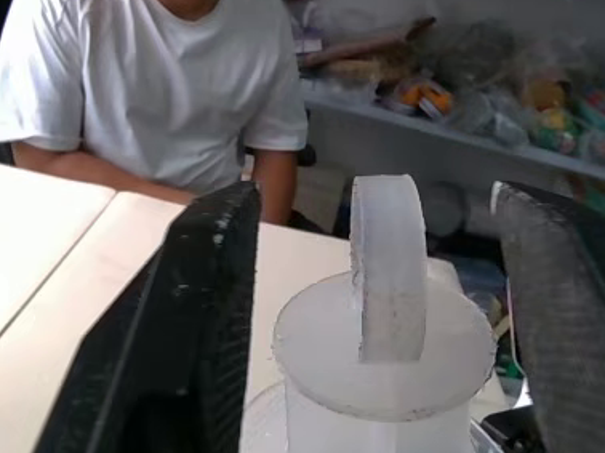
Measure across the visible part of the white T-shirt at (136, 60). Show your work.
Real span ≈ 46.4 cm
Endpoints: (4, 28), (301, 100)
Span in the image = √((301 − 4)² + (100 − 28)²) = 306 px
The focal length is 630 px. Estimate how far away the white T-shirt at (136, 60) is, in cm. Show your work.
Depth = focal length × real span / span in the image = 630 × 46.4 / 306 = 95.5 cm
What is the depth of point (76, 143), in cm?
94.8
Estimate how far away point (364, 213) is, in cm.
9.5
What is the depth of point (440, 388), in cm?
9.4
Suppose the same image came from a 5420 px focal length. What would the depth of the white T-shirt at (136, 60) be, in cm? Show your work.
Depth = focal length × real span / span in the image = 5420 × 46.4 / 306 = 821.9 cm
